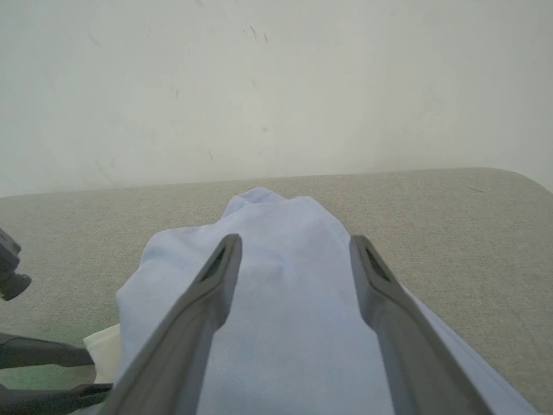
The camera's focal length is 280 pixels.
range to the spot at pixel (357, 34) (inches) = 17.3
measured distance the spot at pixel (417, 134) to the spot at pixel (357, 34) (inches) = 8.4
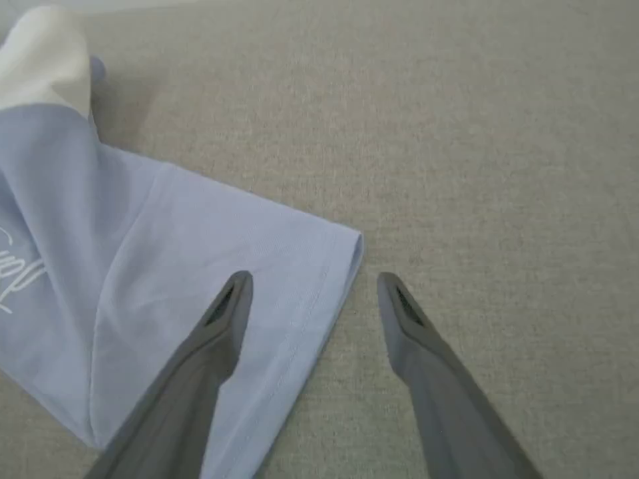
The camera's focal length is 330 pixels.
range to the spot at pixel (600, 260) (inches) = 6.6
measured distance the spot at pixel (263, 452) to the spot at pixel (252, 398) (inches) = 0.9
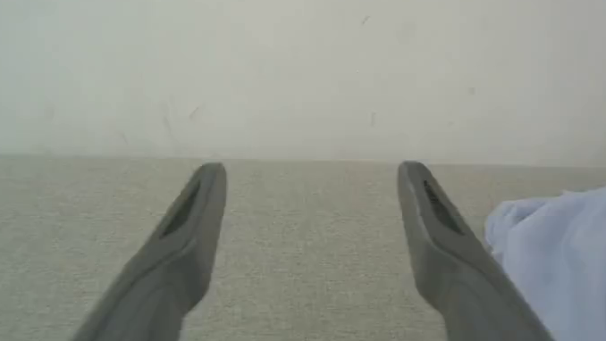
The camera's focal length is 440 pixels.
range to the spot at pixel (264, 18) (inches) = 19.4
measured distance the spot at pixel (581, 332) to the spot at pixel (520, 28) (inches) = 16.3
